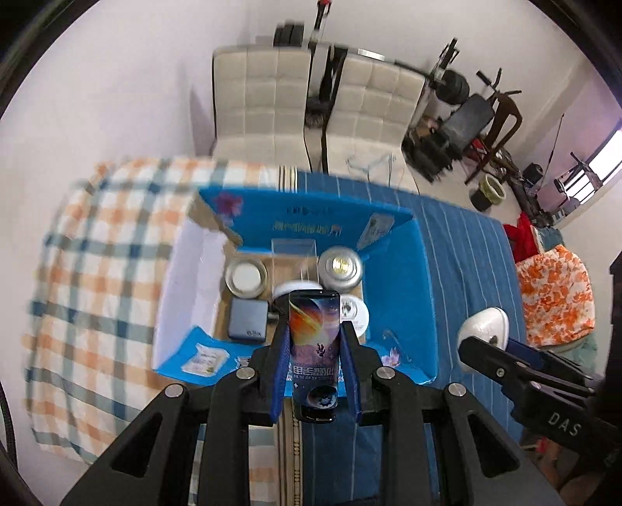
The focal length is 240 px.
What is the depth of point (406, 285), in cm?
33.2
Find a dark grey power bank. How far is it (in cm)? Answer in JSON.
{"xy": [249, 313], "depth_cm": 32.2}
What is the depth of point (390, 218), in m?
0.351
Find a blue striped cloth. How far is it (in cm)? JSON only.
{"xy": [467, 246], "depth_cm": 49.0}
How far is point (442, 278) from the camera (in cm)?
44.1
